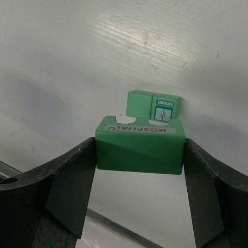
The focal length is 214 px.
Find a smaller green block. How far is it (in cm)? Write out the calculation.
Location: (154, 106)
Endpoints: (152, 106), (178, 110)
Size in the image = sqrt((178 - 152)**2 + (110 - 106)**2) = 26 px
Real size ~ 3.0 cm
Depth = focal length * real size / size in the image = 214 * 3.0 / 26 = 24.7 cm
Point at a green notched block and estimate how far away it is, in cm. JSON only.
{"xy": [139, 153], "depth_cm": 14.1}
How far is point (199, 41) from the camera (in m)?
0.25
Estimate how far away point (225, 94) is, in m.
0.26
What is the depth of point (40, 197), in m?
0.07
